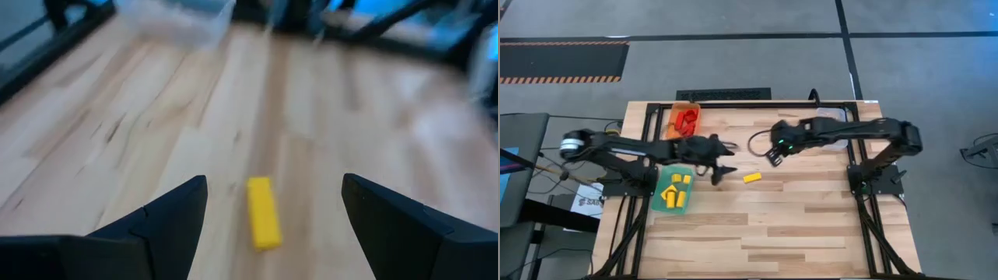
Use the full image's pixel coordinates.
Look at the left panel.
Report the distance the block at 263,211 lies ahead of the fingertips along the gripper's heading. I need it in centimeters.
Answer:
12.2
